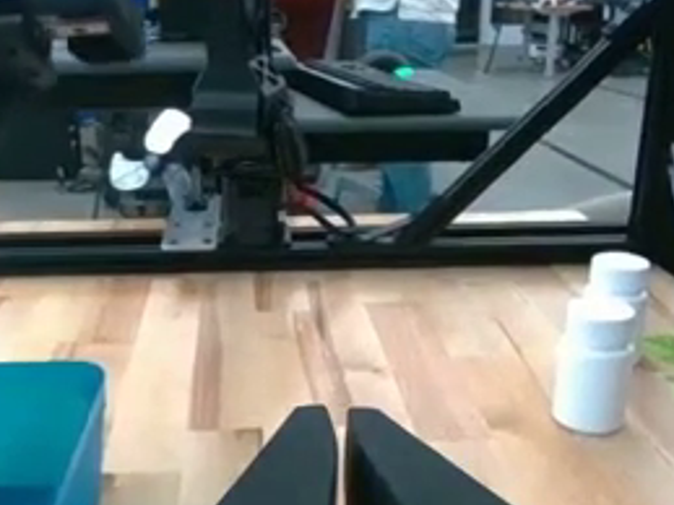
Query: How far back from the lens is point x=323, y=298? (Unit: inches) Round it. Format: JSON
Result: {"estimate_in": 28}
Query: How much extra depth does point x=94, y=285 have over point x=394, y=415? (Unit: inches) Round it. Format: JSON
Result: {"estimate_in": 8}
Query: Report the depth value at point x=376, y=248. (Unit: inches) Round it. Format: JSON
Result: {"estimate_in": 31}
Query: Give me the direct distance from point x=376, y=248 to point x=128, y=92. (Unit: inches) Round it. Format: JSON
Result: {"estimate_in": 17}
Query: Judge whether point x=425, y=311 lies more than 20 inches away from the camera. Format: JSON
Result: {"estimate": true}
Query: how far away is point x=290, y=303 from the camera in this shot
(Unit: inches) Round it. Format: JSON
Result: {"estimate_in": 27}
